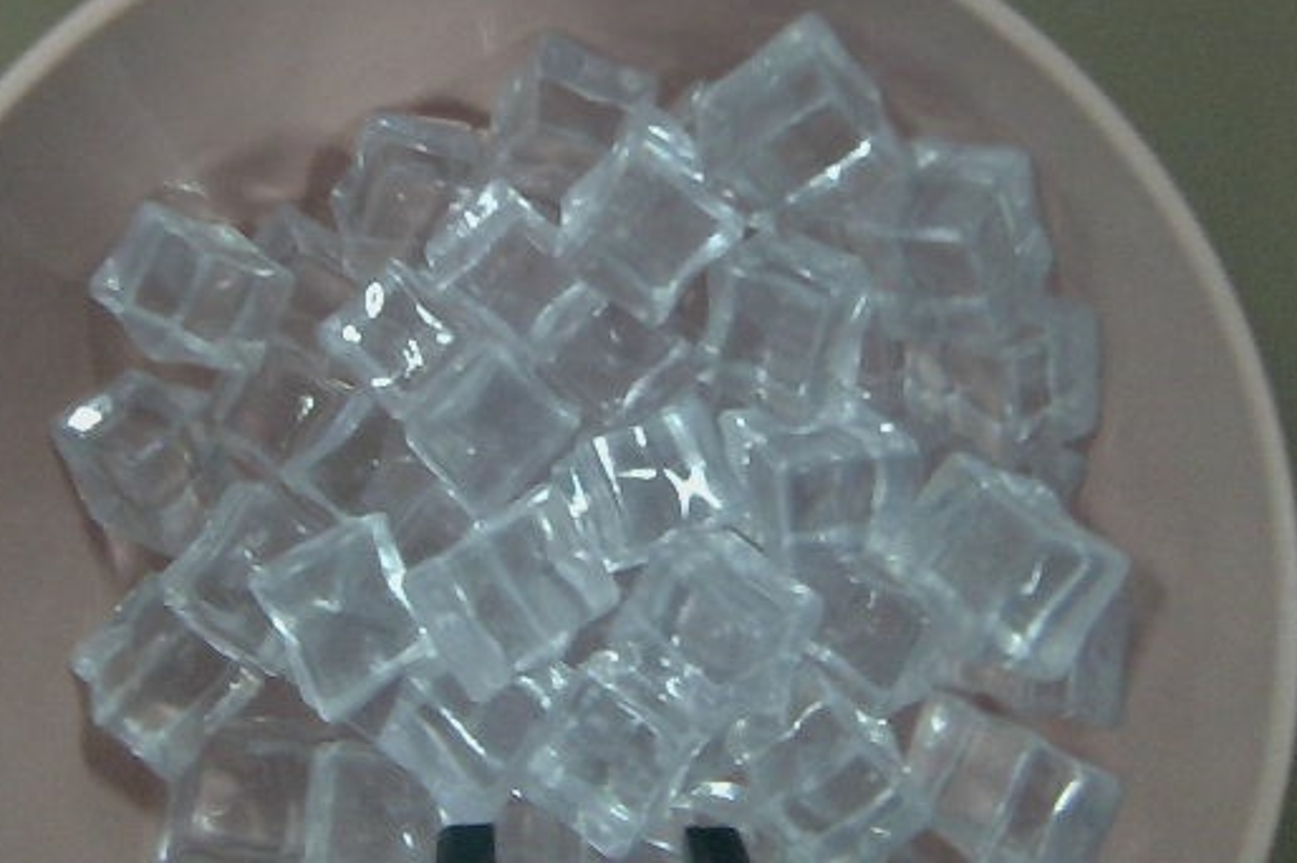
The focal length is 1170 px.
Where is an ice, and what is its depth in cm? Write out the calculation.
Location: (185, 283)
Edges: (118, 243), (263, 340)
Size in the image = sqrt((263 - 118)**2 + (340 - 243)**2) = 174 px
Real size ~ 2.8 cm
Depth = focal length * real size / size in the image = 1170 * 2.8 / 174 = 18.8 cm
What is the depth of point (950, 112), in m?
0.176
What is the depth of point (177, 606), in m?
0.194
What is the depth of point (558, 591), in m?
0.183
